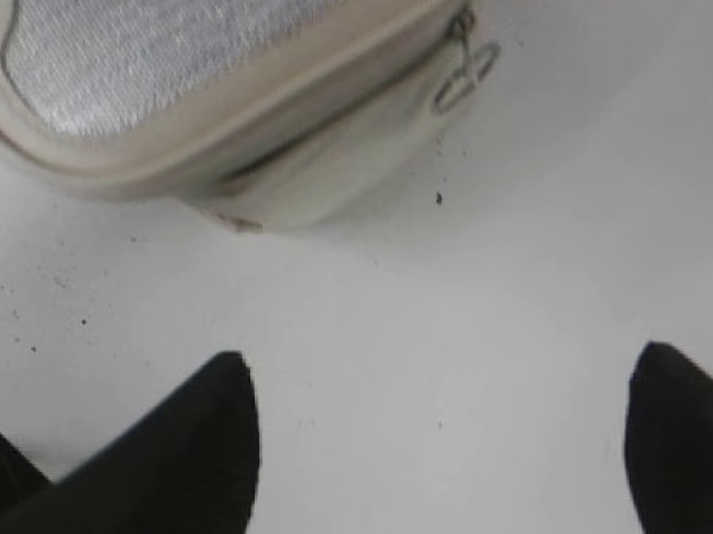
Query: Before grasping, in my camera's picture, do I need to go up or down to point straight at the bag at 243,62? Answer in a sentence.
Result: To point right at the bag at 243,62, the image-frame shift for the gripper is up.
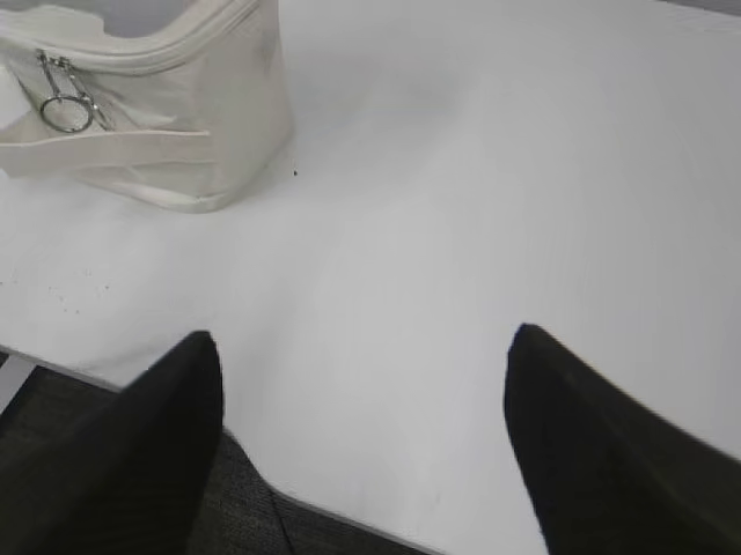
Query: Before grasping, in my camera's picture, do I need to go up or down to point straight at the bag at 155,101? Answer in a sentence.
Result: To point right at the bag, the image-frame shift for the gripper is up.
